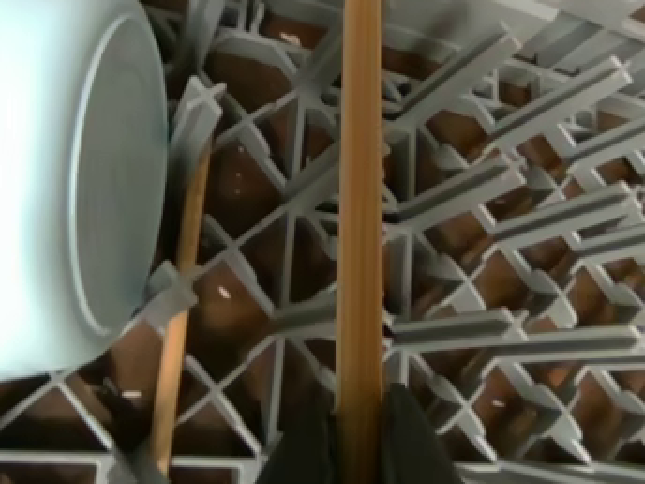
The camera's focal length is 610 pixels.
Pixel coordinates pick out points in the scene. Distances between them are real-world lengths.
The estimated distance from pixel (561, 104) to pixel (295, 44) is 121 mm.
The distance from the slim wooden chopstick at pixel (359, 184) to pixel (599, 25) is 248 mm.
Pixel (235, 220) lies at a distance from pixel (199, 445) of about 87 mm.
